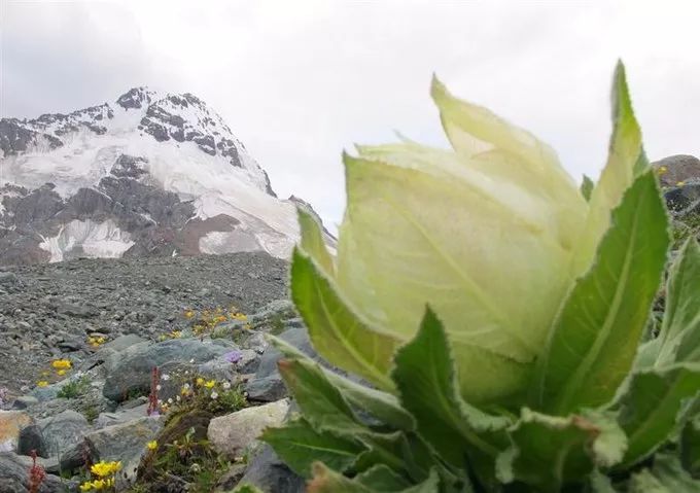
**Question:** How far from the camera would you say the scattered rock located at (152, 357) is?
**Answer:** approximately 3.717 m

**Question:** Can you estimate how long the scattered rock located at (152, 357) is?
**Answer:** approximately 0.450 m

